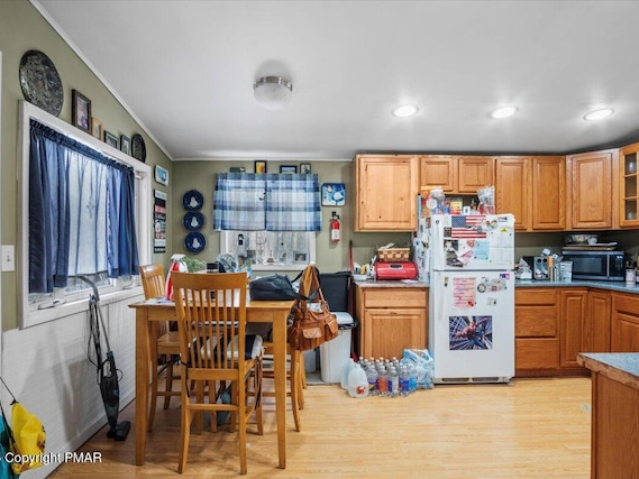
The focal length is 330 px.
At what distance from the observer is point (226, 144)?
3.42 metres

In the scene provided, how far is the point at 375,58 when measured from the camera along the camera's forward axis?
6.86ft

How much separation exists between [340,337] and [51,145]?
2.56 metres

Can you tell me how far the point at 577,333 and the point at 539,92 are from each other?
90.2 inches

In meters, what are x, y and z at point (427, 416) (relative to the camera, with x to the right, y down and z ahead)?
(0.81, 1.33, 2.46)

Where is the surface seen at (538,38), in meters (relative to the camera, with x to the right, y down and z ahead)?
(1.27, -1.16, 1.90)

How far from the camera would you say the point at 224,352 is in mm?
1839

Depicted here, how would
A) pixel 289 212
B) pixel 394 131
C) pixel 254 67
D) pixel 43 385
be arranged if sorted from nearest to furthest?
1. pixel 43 385
2. pixel 254 67
3. pixel 394 131
4. pixel 289 212

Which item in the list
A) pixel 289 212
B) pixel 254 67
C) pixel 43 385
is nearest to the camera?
pixel 43 385

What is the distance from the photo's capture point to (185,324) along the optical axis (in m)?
1.80

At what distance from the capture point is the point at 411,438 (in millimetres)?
2181

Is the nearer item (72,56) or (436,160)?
(72,56)

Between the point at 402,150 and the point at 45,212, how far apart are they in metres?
3.13

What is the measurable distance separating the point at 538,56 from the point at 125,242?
320 cm

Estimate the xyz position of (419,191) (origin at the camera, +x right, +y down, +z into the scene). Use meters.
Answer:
(1.07, -0.52, 3.51)

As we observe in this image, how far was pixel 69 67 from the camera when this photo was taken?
1.99 metres

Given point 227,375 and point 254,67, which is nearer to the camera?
point 227,375

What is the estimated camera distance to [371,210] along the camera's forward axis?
3501 mm

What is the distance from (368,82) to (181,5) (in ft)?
4.14

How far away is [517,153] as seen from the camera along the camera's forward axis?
3623 millimetres

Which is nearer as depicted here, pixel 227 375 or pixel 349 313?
pixel 227 375

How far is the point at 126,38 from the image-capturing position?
194 centimetres

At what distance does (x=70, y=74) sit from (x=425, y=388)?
3.56 meters
